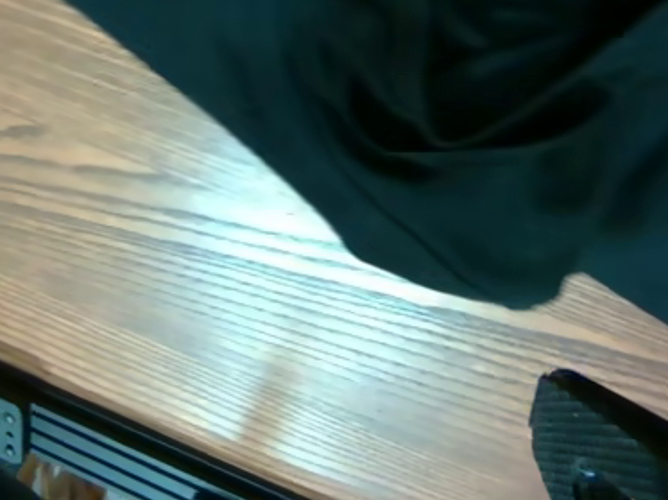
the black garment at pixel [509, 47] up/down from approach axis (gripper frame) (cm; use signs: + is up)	3
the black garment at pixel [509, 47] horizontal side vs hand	right
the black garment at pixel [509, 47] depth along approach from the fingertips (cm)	15
